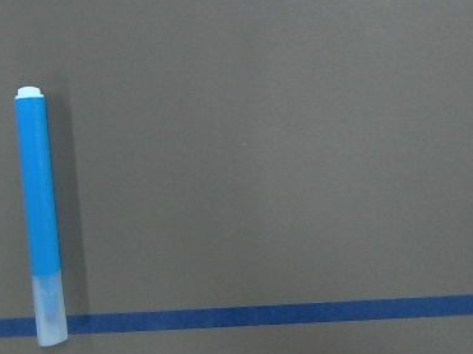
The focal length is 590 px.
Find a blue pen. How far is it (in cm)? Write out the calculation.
Location: (29, 103)
Edges: (28, 86), (53, 344)
Apparent size = √((53 - 28)² + (344 - 86)²) = 259 px
Actual size ≈ 13.3 cm
Depth = focal length × actual size / apparent size = 590 × 13.3 / 259 = 30.3 cm
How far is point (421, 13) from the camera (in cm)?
30.5
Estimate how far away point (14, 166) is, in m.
0.32
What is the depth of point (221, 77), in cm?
31.3
